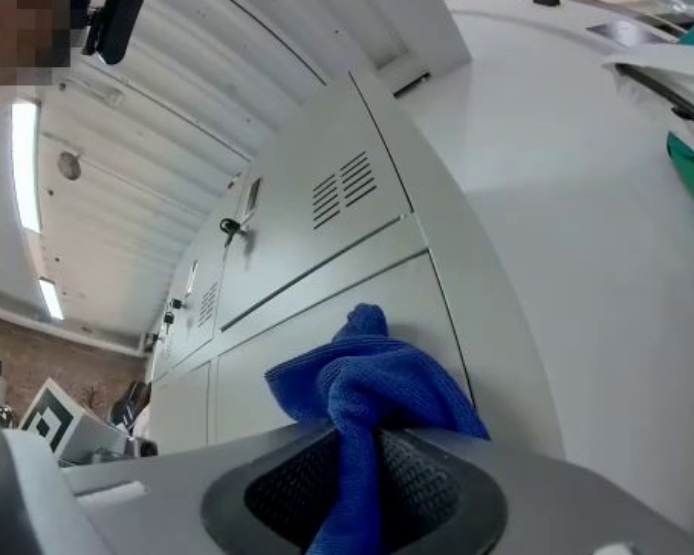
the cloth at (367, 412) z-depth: 4 in
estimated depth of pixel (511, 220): 20 in
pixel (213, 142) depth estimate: 53 in
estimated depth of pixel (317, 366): 4 in
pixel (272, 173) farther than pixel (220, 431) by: 6 in
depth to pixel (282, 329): 7 in
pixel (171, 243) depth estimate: 78 in
